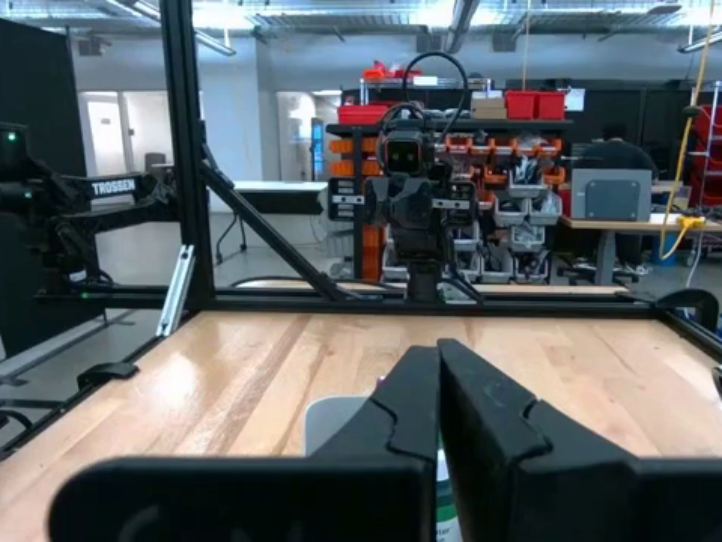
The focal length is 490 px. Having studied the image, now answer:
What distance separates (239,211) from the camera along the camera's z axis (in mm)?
769

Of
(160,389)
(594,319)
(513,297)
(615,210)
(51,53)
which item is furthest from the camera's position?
(51,53)

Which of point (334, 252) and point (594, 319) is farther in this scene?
point (334, 252)

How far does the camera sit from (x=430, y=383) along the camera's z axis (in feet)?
0.267

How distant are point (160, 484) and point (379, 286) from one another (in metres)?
0.828

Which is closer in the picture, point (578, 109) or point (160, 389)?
point (160, 389)

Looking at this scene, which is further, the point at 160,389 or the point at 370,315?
the point at 370,315

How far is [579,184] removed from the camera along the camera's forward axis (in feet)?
7.162

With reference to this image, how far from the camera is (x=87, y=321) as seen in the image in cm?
312.2

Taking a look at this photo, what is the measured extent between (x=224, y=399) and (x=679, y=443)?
44.0 centimetres

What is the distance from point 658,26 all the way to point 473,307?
5052 mm

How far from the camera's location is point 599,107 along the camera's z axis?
13.472 ft

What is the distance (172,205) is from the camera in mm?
823

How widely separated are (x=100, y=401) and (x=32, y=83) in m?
2.837

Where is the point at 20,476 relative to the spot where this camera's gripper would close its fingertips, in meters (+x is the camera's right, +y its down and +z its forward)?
(-0.291, 0.146, 0.300)

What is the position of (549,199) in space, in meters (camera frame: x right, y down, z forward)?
(0.864, -0.326, 2.196)

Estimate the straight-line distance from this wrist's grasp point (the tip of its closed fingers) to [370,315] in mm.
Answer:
665

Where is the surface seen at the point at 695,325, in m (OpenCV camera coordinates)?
(0.468, 0.077, 0.656)

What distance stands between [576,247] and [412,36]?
3.266 m

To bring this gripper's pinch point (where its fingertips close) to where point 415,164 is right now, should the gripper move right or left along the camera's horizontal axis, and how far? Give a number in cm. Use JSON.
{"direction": "right", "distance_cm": 5.1}

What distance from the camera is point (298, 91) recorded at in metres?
4.976

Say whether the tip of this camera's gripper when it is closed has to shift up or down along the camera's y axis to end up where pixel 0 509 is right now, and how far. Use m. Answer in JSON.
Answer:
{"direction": "down", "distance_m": 0.155}

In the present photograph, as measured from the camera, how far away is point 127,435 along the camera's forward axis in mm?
460

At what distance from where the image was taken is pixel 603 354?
23.91 inches

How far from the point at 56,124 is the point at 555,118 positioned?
2679mm

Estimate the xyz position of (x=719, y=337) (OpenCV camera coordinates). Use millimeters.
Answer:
(477, 89, 621)

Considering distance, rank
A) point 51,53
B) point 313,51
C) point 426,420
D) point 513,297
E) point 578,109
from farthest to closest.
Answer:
1. point 313,51
2. point 578,109
3. point 51,53
4. point 513,297
5. point 426,420
